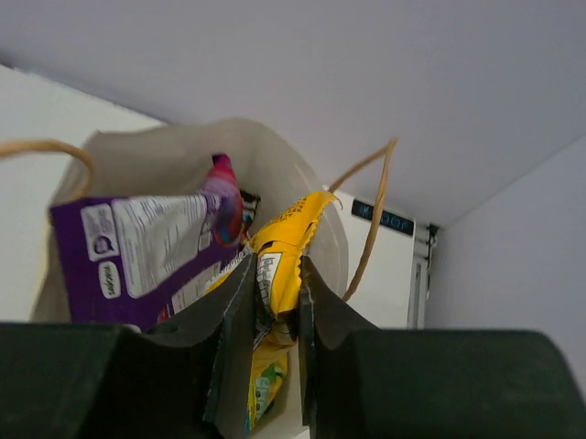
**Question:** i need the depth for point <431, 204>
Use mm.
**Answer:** 573 mm

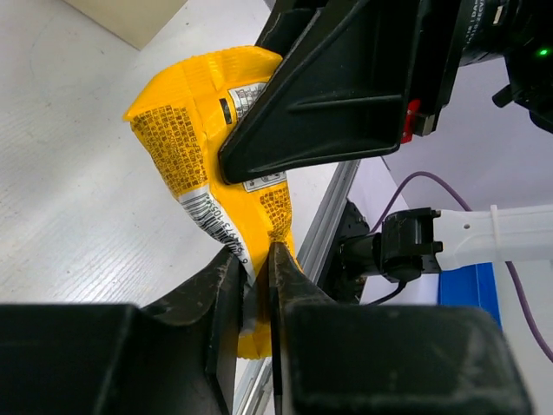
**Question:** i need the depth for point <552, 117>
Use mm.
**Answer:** 198 mm

